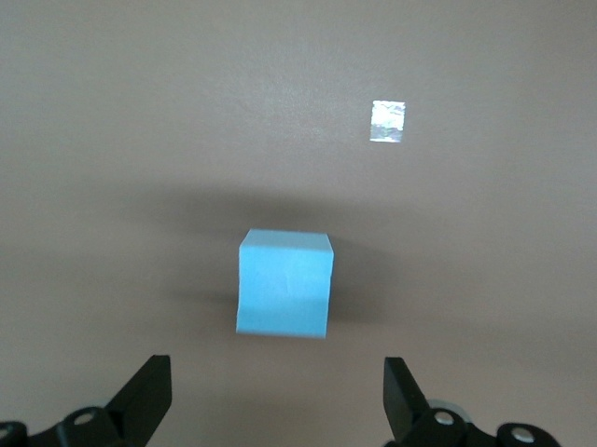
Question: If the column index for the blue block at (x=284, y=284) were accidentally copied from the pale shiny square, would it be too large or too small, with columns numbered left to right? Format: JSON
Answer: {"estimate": "too large"}

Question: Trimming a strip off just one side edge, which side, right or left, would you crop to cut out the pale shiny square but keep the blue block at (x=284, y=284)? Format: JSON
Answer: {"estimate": "right"}

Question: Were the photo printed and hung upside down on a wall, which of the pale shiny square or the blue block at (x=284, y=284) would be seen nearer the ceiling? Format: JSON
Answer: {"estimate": "the blue block"}

